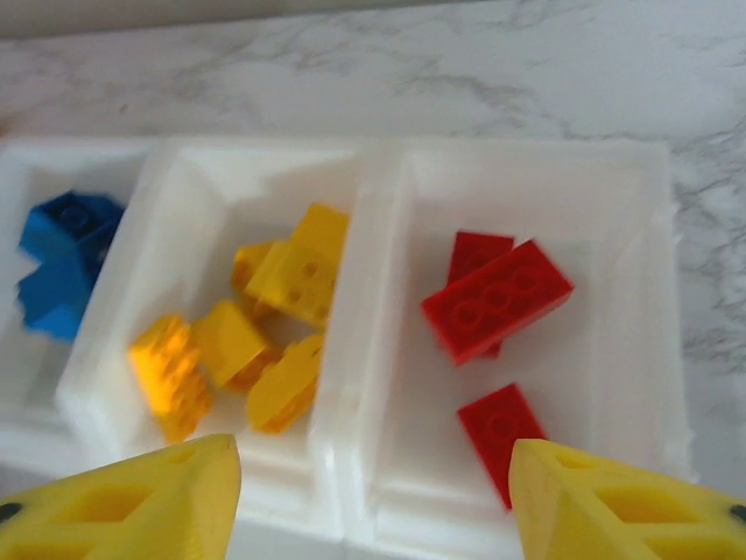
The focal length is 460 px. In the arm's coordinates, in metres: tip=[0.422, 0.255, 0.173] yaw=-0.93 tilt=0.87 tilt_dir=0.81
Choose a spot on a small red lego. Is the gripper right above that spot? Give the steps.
Small red lego: at (474, 250)
Where the gripper would land: (438, 478)
Gap right in the image ≈ 0.028 m
Gap up in the image ≈ 0.111 m
Image right, in the arm's axes = (cos(yaw), sin(yaw)) = (cos(-0.93), sin(-0.93)) = (0.598, -0.802)
Image up, in the arm's axes = (-sin(yaw), cos(yaw)) = (0.802, 0.598)
Move = gap right · image right + gap up · image up = 0.028 · (0.598, -0.802) + 0.111 · (0.802, 0.598) = (0.106, 0.044) m
New position = tip + move = (0.422, 0.255) + (0.106, 0.044) = (0.528, 0.299) m
Distance to move = √(0.106² + 0.044²) = 0.115 m
Lined up (within 0.02 m)? 0.115 ≥ 0.02, so no
